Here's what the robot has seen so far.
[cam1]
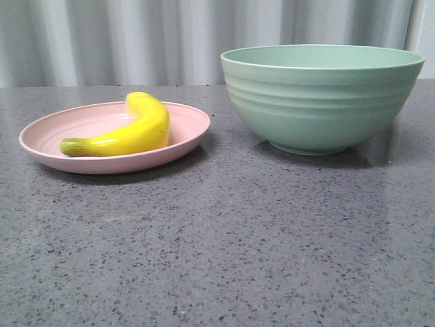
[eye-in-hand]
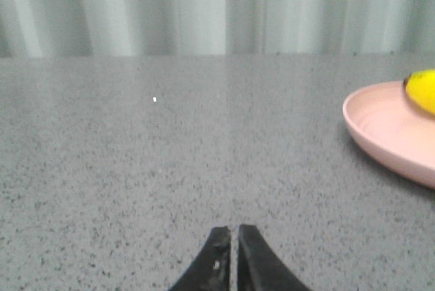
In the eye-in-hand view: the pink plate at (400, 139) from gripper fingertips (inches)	10.3
